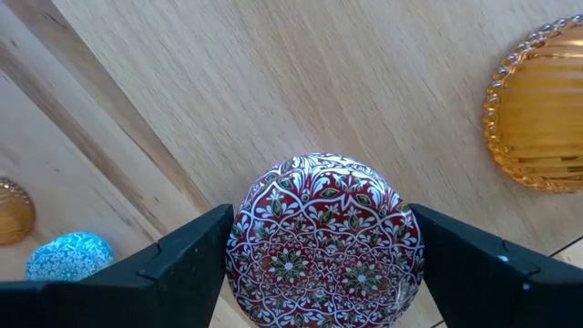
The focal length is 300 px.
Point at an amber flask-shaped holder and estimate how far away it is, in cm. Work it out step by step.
Position in the image: (537, 108)
Edges: (532, 34), (532, 188)
Size in pixels = 188 - 34 = 154 px
Physical size: about 5.9 cm
Distance = focal length * physical size / size in pixels = 300 * 5.9 / 154 = 11.5 cm
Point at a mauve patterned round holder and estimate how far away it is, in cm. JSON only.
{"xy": [324, 241], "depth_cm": 8.0}
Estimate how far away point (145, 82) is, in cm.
11.7
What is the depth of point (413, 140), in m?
0.12
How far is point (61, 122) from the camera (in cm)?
26.6
